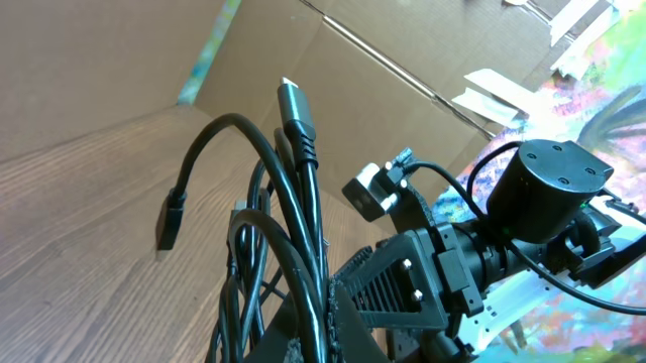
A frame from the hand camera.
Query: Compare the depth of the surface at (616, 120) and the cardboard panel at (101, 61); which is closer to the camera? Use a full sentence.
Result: Measured from the camera, the closer of the surface at (616, 120) and the cardboard panel at (101, 61) is the cardboard panel at (101, 61).
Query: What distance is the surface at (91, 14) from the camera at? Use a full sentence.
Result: The surface at (91, 14) lies at roughly 49.6 cm from the camera.
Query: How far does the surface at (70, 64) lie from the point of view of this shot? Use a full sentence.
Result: The distance between the lens and the surface at (70, 64) is 51.2 cm.
